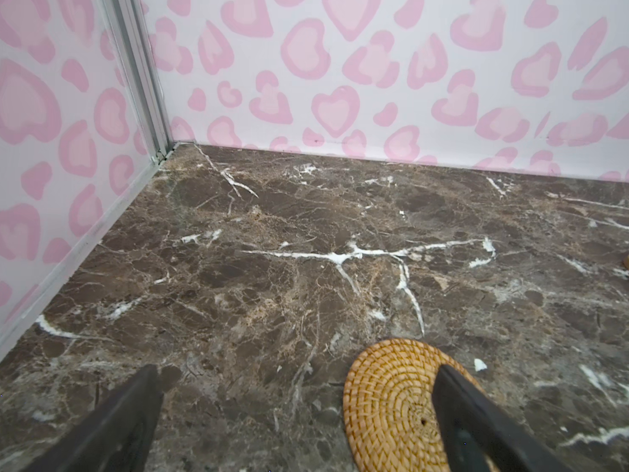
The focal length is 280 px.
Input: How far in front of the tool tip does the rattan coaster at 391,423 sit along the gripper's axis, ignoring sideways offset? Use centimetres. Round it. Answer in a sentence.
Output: Depth-wise, along the approach, the rattan coaster at 391,423 lies in front of the fingers by 5 centimetres.
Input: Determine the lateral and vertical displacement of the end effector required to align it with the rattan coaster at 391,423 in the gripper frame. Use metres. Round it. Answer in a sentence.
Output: To center the rattan coaster at 391,423 on the tool axis, the gripper moves 0.07 metres right and 0.11 metres down.
